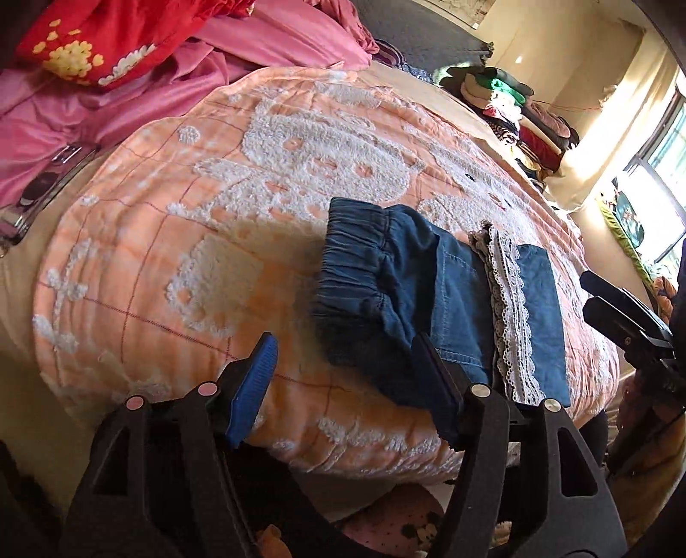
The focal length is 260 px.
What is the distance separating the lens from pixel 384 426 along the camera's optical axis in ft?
0.545

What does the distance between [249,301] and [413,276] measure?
0.109 meters

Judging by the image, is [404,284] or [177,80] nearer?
[404,284]

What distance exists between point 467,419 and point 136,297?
18.2 cm

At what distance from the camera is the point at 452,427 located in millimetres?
65

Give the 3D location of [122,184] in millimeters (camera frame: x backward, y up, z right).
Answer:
(-159, 77, -189)

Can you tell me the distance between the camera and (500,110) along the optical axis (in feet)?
4.297

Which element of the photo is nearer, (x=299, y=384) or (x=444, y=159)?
(x=299, y=384)

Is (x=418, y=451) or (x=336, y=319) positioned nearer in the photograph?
(x=336, y=319)

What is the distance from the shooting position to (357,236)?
0.157 metres

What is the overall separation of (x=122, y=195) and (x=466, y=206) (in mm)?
420

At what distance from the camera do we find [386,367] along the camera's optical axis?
0.152 metres

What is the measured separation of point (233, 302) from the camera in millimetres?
160

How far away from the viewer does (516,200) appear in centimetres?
50.5

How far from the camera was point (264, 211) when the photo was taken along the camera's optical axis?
206mm

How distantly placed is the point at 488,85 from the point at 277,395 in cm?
215.2

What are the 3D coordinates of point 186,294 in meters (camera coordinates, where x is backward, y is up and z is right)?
(-0.148, -0.013, -0.099)

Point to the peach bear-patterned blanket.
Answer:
[193, 241]
